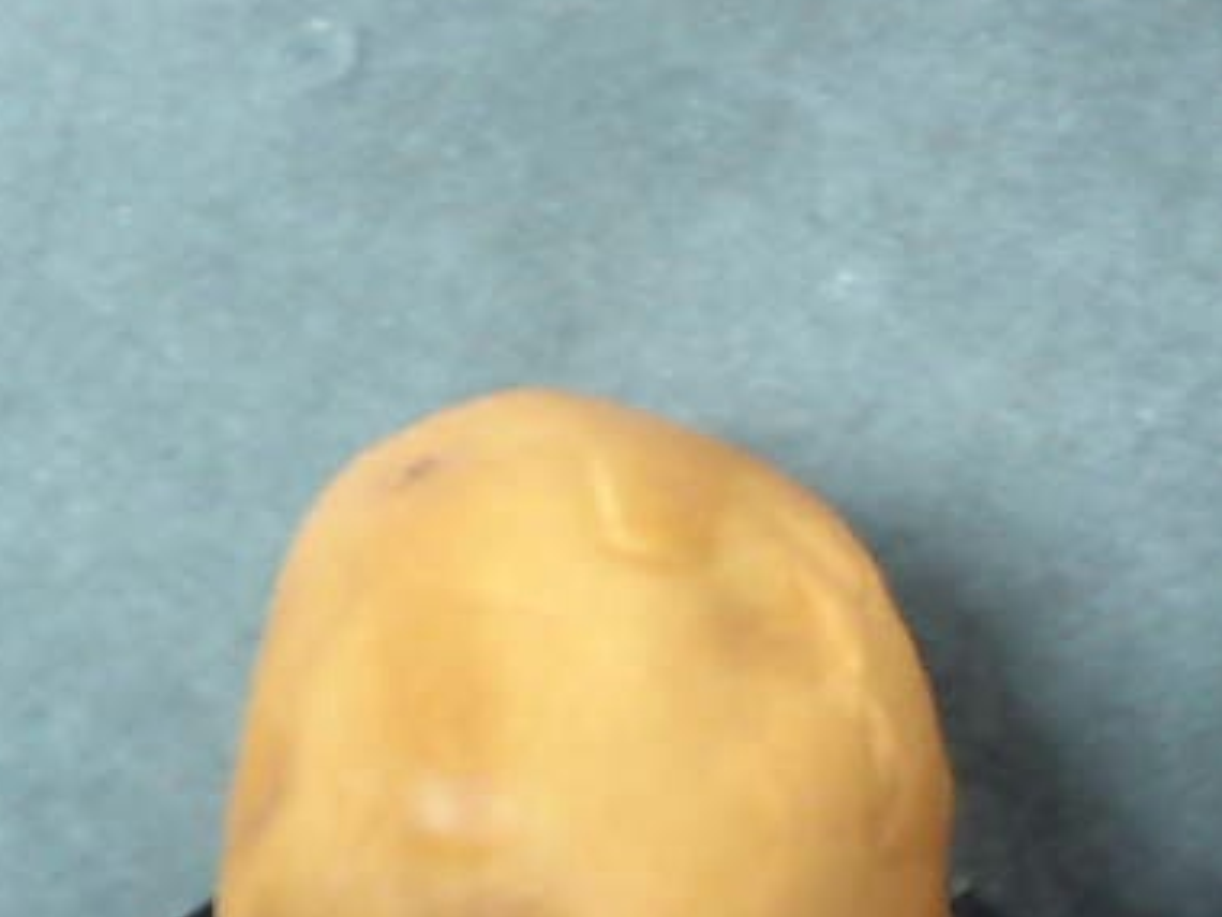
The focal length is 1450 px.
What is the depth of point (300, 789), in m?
0.094
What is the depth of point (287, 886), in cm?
9.2
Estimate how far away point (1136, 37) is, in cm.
19.7
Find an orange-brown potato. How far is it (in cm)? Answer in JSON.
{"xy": [596, 899], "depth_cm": 8.5}
